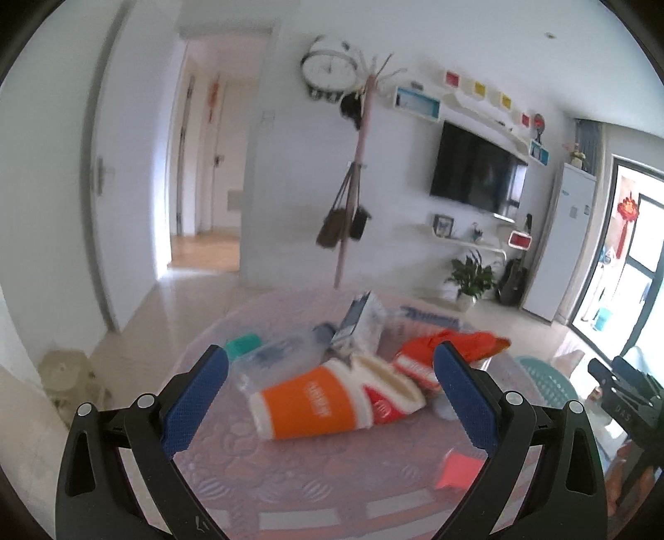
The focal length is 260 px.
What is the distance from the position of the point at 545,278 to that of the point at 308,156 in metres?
2.598

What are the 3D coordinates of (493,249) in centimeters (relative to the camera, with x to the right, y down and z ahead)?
(151.1, -24.0, 202.8)

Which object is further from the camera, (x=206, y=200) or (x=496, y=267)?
(x=206, y=200)

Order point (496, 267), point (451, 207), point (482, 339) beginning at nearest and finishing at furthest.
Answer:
1. point (482, 339)
2. point (451, 207)
3. point (496, 267)

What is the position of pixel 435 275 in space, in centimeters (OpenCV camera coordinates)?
(91.7, 0.4, 212.3)

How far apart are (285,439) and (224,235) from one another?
10.162 ft

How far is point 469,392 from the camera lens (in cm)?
7.1

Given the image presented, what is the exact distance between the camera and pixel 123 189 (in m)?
1.084

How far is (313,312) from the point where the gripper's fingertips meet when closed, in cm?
31.5

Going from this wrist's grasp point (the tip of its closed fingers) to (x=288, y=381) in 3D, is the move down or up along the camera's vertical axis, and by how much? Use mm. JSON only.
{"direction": "down", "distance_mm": 79}

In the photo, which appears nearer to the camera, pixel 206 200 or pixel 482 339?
pixel 482 339

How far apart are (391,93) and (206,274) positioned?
2.054 m

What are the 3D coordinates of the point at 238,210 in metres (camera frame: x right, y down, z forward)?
(-1.173, -0.809, 2.991)

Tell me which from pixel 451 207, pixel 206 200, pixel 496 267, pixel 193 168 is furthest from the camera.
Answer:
pixel 206 200

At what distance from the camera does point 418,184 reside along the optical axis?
69.33 inches

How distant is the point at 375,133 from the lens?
1.564 meters

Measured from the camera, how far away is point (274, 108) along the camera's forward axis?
140.0 cm

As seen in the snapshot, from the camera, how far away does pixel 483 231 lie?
2036 millimetres

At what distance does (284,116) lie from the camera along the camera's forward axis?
1433 millimetres

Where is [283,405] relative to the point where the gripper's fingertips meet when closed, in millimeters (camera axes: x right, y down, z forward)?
(-45, 89, 87)

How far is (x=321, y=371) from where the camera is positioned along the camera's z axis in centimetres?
27.0

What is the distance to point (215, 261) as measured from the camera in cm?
226.6

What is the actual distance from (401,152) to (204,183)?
7.838 ft

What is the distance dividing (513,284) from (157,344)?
314.0 centimetres

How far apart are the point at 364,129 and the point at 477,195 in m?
1.137

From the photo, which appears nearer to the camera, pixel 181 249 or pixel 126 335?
pixel 126 335

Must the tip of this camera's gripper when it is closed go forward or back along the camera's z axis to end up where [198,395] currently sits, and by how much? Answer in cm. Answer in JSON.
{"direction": "back", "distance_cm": 5.7}
